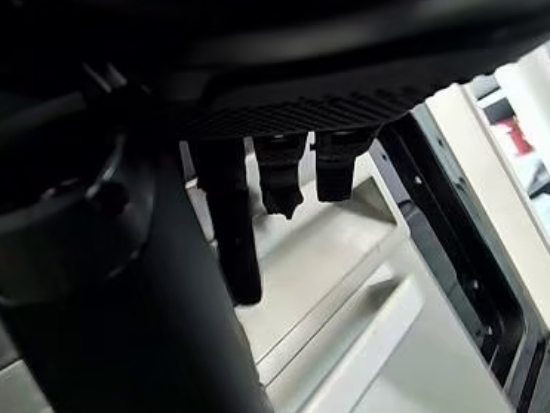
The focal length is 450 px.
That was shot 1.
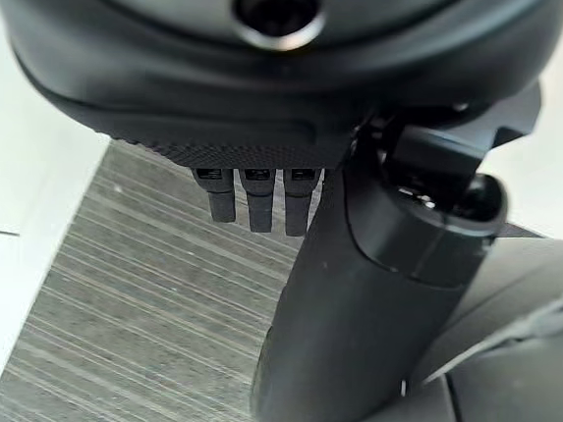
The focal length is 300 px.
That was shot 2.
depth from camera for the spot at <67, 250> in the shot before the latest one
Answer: 6.0 centimetres
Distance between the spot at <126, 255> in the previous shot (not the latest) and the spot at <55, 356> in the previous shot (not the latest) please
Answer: 2.2 centimetres
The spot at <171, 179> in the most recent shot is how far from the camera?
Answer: 51.1 centimetres
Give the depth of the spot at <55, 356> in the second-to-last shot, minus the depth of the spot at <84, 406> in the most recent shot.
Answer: -38.7 centimetres
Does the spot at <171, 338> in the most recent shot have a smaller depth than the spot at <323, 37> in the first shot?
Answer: nope
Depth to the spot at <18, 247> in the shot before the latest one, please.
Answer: 5.8 centimetres
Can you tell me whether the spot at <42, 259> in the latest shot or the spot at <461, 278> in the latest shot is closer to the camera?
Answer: the spot at <461, 278> in the latest shot
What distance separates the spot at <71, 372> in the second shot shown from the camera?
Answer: 46.1 centimetres
